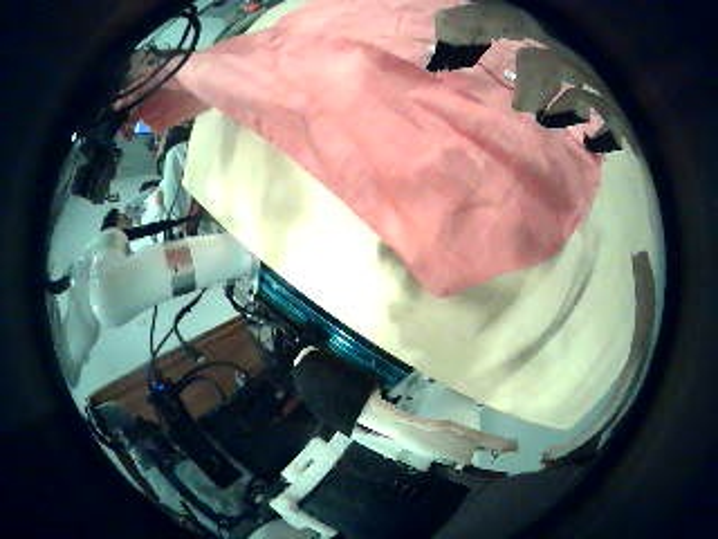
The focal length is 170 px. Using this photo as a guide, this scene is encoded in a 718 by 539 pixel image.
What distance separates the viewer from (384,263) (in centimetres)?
15.4

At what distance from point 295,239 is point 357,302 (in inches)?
4.08

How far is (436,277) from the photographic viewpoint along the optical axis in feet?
0.374

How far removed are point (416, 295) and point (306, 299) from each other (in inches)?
7.59

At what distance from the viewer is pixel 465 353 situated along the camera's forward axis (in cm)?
13.7

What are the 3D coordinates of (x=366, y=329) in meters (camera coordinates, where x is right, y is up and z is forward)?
(0.015, -0.071, 0.181)

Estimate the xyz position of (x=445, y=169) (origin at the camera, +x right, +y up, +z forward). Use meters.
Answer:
(0.063, 0.066, 0.099)

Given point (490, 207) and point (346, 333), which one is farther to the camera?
point (346, 333)

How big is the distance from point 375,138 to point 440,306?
0.151 m

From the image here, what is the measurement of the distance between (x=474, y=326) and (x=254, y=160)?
334 millimetres

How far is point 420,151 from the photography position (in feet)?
0.333

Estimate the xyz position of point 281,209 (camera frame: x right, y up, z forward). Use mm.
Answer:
(-89, 68, 194)

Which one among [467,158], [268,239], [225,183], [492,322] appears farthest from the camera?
[225,183]

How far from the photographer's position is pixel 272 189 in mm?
194

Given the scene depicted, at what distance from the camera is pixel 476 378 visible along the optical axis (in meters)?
0.135

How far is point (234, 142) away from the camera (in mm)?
211

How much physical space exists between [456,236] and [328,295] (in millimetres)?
143

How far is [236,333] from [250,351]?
199 millimetres

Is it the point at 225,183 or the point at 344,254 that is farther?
the point at 225,183

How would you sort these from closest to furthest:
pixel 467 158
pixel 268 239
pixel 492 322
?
1. pixel 467 158
2. pixel 492 322
3. pixel 268 239

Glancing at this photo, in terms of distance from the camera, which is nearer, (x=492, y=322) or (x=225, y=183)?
(x=492, y=322)

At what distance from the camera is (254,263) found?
30.1 centimetres

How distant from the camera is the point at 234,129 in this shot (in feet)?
0.673
